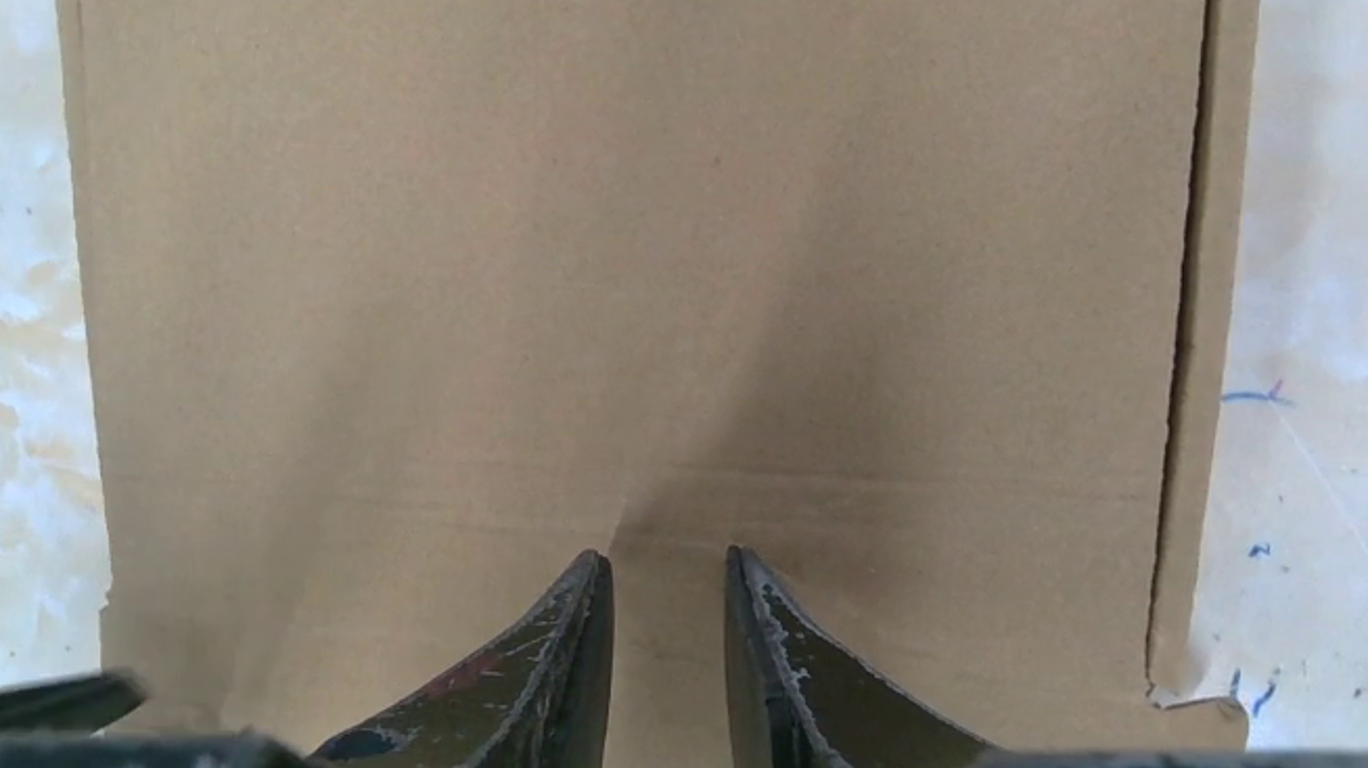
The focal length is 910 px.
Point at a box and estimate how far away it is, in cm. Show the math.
Location: (651, 247)
Endpoints: (95, 381), (1218, 381)
Size in pixels = 1218 − 95 = 1123 px
Real size ≈ 21.3 cm
Depth = focal length × real size / size in pixels = 910 × 21.3 / 1123 = 17.3 cm
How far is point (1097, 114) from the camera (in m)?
0.150
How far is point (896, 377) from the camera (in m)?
0.157
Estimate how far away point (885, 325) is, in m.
0.156
